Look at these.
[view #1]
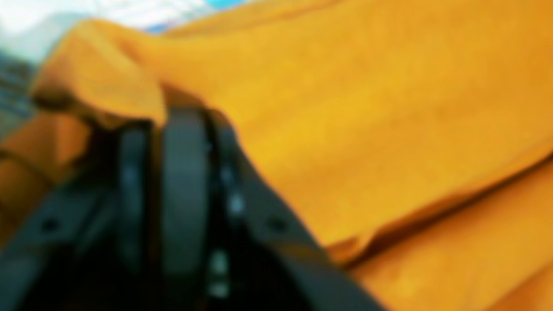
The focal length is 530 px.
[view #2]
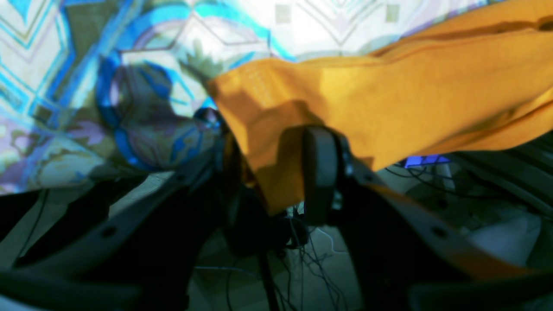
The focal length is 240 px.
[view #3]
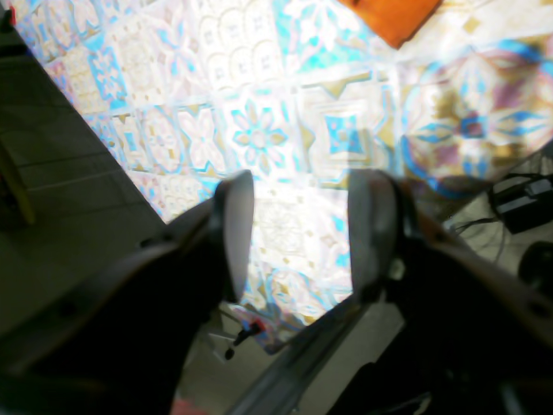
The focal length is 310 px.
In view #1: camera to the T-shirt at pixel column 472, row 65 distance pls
approximately 14.5cm
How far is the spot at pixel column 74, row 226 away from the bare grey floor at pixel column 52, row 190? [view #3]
approximately 23.8cm
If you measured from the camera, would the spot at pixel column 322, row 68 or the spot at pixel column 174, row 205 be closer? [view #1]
the spot at pixel column 174, row 205
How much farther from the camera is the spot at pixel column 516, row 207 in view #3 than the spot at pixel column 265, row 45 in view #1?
61.4cm
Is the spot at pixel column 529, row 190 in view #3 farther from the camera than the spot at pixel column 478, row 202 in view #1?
yes
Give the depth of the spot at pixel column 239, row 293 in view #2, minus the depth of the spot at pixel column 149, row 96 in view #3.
86.2cm
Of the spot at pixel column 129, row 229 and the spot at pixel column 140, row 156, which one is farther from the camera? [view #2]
the spot at pixel column 140, row 156
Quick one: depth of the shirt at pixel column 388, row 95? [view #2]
approximately 12.4cm
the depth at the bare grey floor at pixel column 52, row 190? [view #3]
approximately 195.6cm
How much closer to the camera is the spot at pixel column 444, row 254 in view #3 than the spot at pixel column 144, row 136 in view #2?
3.9cm
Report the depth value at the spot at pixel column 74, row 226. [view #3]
approximately 195.6cm
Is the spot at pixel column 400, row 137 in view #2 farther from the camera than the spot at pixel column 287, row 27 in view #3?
no
